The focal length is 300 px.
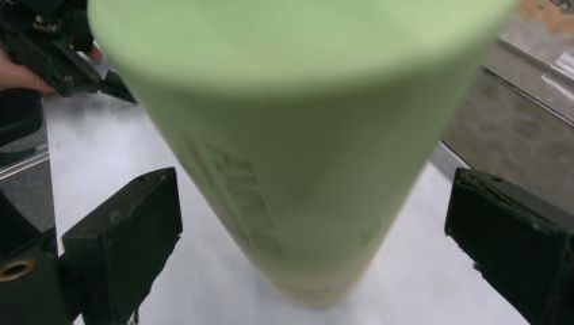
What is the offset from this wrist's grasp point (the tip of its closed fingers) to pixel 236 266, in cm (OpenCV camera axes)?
(-4.4, 6.6, 9.1)

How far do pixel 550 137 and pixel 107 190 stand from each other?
31.3 centimetres

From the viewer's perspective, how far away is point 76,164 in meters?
0.269

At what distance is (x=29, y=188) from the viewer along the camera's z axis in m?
1.096

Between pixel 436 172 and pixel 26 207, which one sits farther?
pixel 26 207

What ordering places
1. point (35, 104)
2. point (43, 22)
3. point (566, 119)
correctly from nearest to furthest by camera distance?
point (566, 119) < point (43, 22) < point (35, 104)

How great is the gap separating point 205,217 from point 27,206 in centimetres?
120.3

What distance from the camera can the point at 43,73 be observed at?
254mm

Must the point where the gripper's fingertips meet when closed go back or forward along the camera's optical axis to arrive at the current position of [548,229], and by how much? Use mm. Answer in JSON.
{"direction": "back", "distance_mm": 50}

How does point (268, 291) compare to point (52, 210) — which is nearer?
point (268, 291)

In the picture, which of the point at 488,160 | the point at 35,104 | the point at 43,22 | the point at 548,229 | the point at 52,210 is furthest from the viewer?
the point at 52,210

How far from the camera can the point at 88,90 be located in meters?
0.269

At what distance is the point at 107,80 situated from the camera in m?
0.274

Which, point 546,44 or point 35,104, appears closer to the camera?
point 546,44

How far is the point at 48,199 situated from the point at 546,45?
1388 mm

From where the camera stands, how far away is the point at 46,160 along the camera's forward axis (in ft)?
3.868

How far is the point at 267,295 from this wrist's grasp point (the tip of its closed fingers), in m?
0.114

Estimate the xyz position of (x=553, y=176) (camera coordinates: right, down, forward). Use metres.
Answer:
(0.154, 0.008, 0.169)

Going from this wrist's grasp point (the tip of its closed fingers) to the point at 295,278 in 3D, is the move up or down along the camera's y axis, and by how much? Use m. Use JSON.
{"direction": "down", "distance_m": 0.043}

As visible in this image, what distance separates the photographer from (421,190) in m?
0.222

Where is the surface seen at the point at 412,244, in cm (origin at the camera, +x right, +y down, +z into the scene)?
(8.6, 5.6, 20.0)

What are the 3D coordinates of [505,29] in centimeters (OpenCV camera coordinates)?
(22.3, -13.5, 29.7)

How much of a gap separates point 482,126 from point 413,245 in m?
0.093

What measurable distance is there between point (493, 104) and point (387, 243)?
11.1 cm

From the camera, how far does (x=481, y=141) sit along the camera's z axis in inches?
7.98

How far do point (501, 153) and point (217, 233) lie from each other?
0.204 metres

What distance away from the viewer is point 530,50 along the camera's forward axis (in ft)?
0.944
